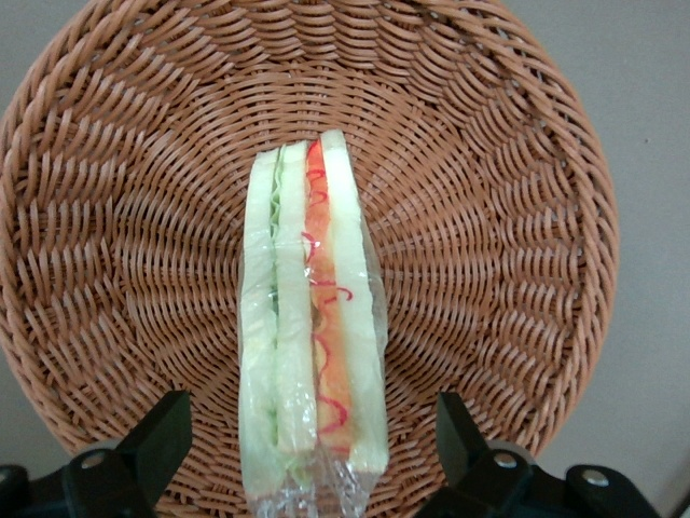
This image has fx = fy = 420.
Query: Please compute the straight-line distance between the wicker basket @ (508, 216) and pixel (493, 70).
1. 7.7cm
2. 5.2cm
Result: 1
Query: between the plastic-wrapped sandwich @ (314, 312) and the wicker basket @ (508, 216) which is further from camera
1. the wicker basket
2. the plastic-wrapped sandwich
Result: 1
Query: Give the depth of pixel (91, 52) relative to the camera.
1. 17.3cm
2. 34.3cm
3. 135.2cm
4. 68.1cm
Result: 1
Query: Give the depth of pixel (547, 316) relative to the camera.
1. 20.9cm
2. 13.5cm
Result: 1
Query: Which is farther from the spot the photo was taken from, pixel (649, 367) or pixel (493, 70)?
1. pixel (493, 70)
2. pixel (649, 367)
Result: 2
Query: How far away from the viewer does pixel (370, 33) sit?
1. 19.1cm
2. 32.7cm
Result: 1
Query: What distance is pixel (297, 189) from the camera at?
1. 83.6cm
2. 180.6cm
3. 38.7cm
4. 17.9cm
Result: 4
